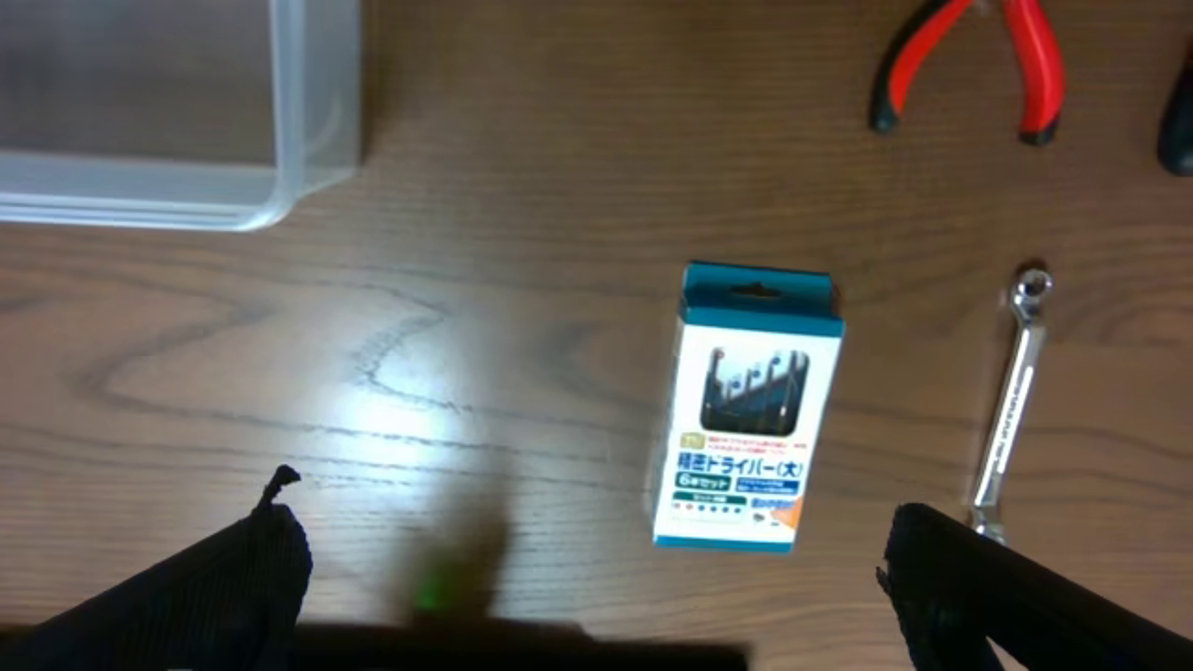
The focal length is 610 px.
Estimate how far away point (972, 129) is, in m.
0.282
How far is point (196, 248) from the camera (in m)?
0.287
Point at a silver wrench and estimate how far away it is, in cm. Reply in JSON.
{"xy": [1033, 286], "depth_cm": 30.3}
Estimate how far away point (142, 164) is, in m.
0.276
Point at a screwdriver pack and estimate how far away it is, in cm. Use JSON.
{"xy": [759, 334], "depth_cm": 28.4}
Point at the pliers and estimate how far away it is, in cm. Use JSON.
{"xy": [1033, 36], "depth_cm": 26.0}
